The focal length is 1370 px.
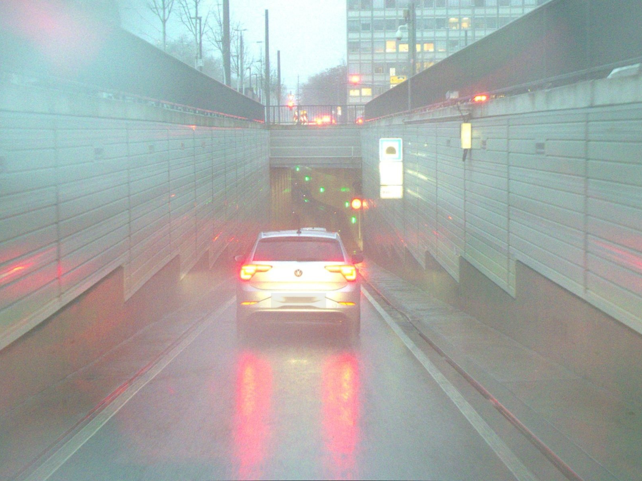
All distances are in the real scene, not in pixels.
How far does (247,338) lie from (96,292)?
3.61 meters

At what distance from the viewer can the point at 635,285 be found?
436 inches

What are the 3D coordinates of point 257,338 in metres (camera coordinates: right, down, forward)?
(-0.82, 1.25, 17.60)

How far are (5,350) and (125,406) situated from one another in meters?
1.28

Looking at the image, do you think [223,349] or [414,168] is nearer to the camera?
[223,349]

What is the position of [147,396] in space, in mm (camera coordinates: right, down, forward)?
(-1446, 1290, 11451)

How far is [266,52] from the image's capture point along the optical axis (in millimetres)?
37063

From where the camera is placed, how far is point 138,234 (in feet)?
57.1

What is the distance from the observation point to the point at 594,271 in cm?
1278

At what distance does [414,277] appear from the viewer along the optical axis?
37.3 m

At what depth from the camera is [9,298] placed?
10.1 meters

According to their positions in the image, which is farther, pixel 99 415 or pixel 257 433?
pixel 257 433

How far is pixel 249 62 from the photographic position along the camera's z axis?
3690 cm

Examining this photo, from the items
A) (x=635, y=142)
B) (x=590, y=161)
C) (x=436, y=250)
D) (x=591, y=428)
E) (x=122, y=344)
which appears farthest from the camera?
(x=436, y=250)

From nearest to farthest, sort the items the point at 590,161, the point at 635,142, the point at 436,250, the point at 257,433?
the point at 635,142 < the point at 590,161 < the point at 257,433 < the point at 436,250

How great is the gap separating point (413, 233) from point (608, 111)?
82.7ft

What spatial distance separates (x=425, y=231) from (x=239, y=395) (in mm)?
20219

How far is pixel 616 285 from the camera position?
11.8 m

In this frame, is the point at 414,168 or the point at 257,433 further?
the point at 414,168

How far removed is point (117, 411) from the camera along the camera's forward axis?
10708 mm

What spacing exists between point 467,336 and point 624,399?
25525mm

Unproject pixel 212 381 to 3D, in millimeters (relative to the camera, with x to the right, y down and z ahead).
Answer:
(-1387, 1800, 17593)

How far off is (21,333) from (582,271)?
5698 mm
